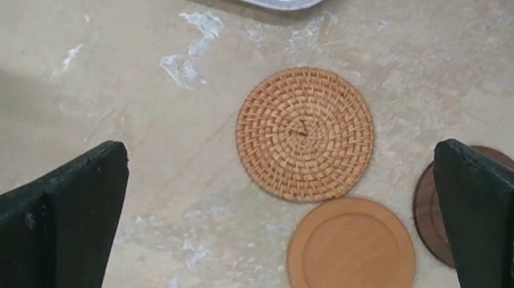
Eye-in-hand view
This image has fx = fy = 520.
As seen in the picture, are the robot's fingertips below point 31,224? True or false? False.
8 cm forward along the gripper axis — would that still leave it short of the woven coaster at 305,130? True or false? True.
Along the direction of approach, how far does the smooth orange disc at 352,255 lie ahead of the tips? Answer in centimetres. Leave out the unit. 5.9
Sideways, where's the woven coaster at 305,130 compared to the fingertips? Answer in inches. right: 0.7
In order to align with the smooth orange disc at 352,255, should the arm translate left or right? right
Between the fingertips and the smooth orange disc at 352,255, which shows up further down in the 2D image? The smooth orange disc at 352,255.
